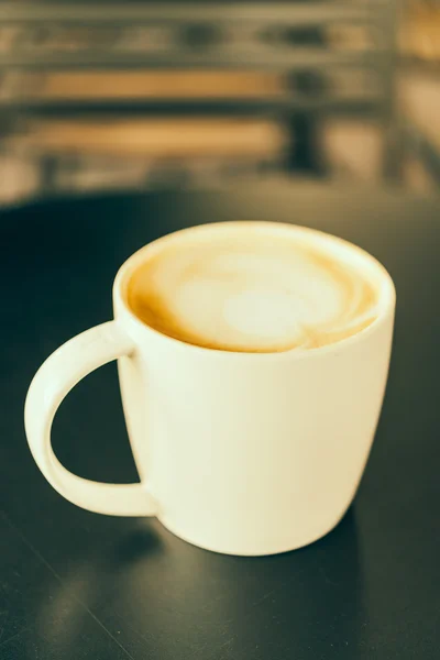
### what is distance of the mug handle at 48,405 to the camera
35.6 centimeters

### Check whether the mug handle at 48,405 measures more than 9.1 centimeters from side to side. (yes/no)
No

### the coffee mug at 230,406 how wide
10.1 centimeters

### Straight-line distance, the mug handle at 48,405 to the coffee mug at 230,406?
5.4 centimeters

